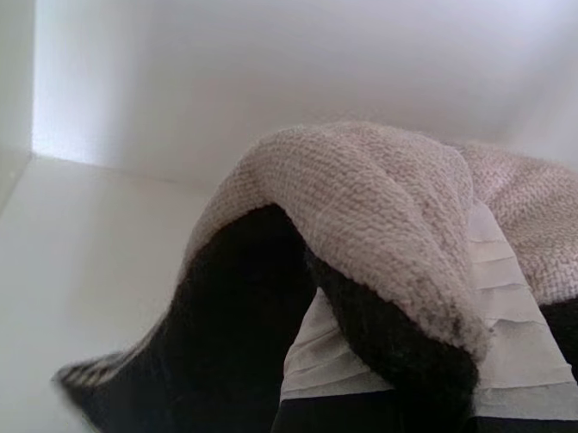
Query: At what distance from the camera does the spot at column 457, row 8 appear? Report lengths in metres.
Result: 0.514 metres
Query: What's the z-distance of the spot at column 544, row 66 from the camera? Report lengths in metres.
Result: 0.556 metres
Query: how about the spot at column 159, row 262, is it farther than 1 metre from the camera
True or false?
Result: false
Query: Measure the spot at column 544, row 66 to the spot at column 90, row 284, straight line. Report lengths in metres.
Result: 0.493 metres
Query: Is distance camera to the spot at column 506, row 21 smaller than 0.2 metres? True or false?
Result: false
